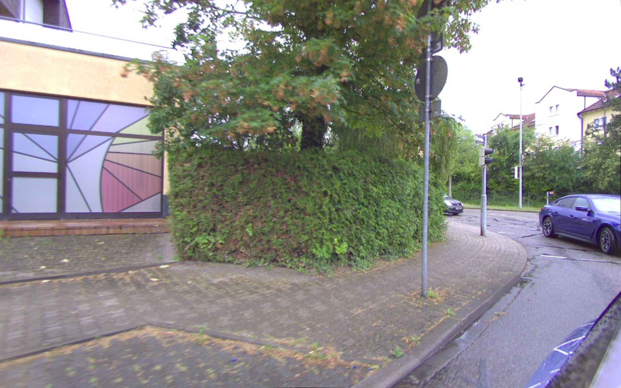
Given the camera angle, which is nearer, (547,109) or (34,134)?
(34,134)

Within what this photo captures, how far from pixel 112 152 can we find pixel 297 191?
5855mm

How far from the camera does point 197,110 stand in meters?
4.37

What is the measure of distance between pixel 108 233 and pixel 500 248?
905 centimetres

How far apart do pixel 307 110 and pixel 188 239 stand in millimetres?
3083

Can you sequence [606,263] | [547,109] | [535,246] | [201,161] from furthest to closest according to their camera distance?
[547,109]
[535,246]
[606,263]
[201,161]

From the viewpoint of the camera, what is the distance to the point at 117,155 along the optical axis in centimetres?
826

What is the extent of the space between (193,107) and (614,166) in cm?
3365

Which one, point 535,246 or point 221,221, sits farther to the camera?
point 535,246

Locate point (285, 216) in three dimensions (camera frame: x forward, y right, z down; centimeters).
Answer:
(507, -33, 40)

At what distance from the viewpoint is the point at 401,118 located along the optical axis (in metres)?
5.68

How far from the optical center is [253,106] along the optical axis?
387cm

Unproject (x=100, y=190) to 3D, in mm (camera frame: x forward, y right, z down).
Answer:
(8114, -5207, 16)

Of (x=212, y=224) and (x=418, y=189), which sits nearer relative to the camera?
(x=212, y=224)

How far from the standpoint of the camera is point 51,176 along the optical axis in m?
7.62

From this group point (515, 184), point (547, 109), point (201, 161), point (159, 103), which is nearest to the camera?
point (201, 161)

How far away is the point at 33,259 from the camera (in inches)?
208

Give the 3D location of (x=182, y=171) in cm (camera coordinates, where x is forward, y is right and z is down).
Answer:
(536, -207, -30)

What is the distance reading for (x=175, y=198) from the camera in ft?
18.0

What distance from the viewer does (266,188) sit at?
507 cm

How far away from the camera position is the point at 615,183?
2716cm

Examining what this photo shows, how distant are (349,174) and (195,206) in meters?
2.64

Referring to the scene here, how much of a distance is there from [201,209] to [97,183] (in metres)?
4.50
